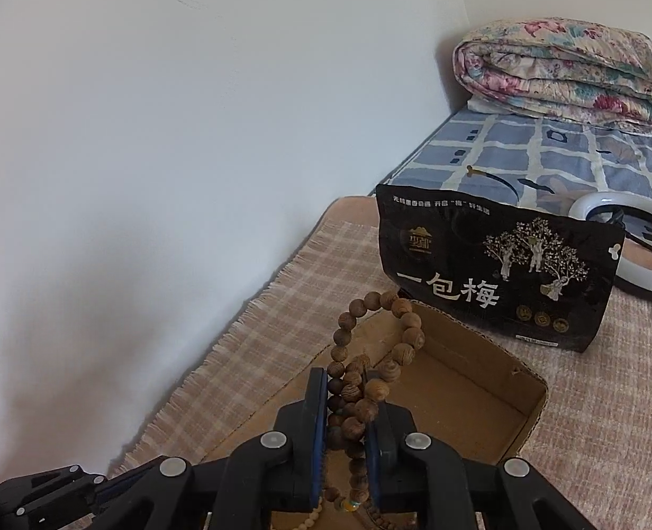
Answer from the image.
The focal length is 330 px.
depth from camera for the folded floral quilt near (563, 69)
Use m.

About 0.616 meters.

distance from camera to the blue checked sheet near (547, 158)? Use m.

About 0.560 meters.

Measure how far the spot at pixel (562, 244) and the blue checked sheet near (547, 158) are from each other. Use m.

About 0.502 meters.

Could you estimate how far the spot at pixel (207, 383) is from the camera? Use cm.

About 36.6 centimeters.

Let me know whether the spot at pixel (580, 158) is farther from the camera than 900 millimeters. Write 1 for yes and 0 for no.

0

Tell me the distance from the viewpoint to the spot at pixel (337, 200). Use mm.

About 576 millimeters.

